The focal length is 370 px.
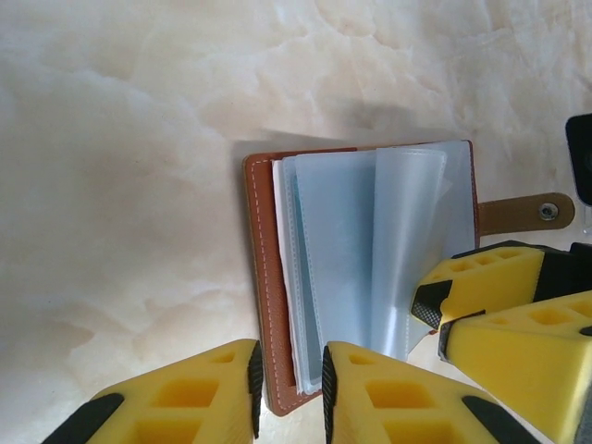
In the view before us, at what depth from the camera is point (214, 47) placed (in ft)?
0.420

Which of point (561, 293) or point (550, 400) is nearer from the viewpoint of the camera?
point (550, 400)

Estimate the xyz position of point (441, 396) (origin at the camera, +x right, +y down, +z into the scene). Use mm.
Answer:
(27, 30, 63)

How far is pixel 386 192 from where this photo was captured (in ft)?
0.511

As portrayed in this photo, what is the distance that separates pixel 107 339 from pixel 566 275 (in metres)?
0.186

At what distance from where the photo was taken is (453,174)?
0.640 ft

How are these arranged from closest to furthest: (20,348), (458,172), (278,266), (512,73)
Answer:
(20,348)
(278,266)
(458,172)
(512,73)

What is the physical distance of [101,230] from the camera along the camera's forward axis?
10.8cm

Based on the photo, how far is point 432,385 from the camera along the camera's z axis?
67 mm

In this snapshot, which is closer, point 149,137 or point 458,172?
point 149,137

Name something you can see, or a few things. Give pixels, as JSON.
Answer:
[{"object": "clear sleeves", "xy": [342, 250]}]

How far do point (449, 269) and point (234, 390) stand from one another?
0.132m

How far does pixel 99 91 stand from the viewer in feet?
0.351

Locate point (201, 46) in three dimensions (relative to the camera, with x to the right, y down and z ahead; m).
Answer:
(-0.031, -0.062, 0.125)

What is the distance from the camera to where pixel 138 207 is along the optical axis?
11.4cm

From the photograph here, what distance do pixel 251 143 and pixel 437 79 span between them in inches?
5.22

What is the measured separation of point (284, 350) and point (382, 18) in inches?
6.40

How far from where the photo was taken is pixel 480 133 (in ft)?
0.777
